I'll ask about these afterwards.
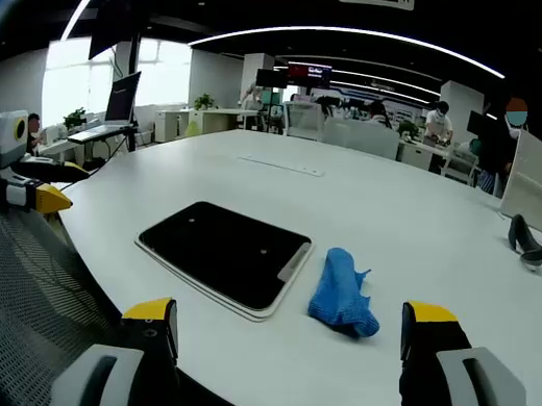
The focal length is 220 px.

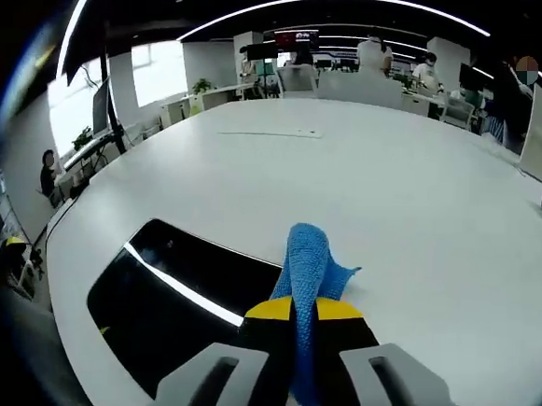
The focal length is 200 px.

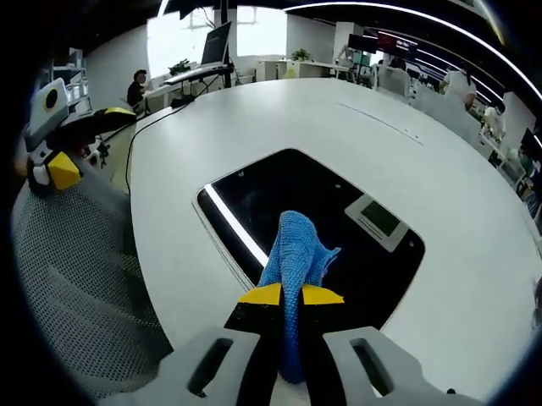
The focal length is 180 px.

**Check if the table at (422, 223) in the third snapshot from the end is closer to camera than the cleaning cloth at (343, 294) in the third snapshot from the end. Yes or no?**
No.

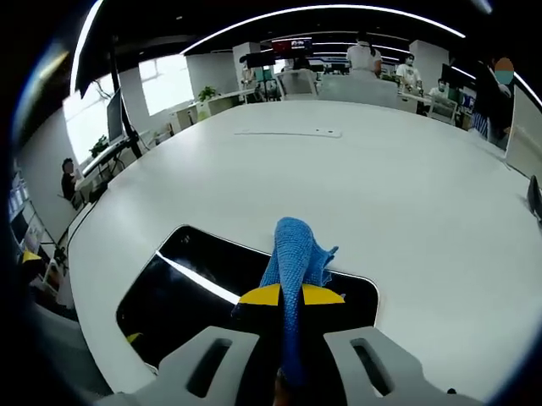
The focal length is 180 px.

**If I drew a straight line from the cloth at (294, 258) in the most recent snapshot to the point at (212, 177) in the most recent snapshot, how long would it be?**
23.9 cm.

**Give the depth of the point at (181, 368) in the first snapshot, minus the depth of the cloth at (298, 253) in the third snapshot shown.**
2.3 cm.

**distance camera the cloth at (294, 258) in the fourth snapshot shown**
10.9 cm.

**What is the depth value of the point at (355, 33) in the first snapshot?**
353.3 cm.

